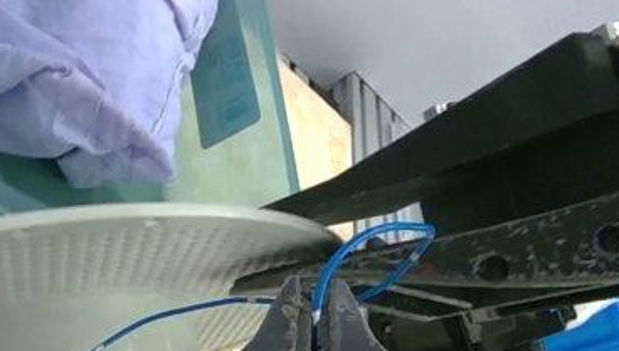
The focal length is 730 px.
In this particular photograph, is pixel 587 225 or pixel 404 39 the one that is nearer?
pixel 587 225

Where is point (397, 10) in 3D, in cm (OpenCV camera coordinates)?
(9.0, -16.8, 74.7)

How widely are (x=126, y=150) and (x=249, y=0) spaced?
0.183m

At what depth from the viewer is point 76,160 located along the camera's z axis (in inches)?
14.91

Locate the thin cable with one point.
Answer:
(96, 350)

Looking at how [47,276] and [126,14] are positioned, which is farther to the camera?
[126,14]

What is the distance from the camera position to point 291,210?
220mm

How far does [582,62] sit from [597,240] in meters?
0.047

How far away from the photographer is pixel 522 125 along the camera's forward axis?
197 millimetres

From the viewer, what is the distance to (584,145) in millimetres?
197

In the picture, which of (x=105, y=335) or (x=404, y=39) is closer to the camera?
(x=105, y=335)

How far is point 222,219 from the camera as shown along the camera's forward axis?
0.183m

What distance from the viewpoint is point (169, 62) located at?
16.39 inches

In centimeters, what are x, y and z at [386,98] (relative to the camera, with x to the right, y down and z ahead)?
(8.8, -8.8, 83.6)

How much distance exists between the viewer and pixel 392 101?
0.840 m

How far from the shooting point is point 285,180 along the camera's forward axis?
442mm

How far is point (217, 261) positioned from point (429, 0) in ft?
1.921

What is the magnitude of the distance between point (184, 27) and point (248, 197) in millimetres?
109
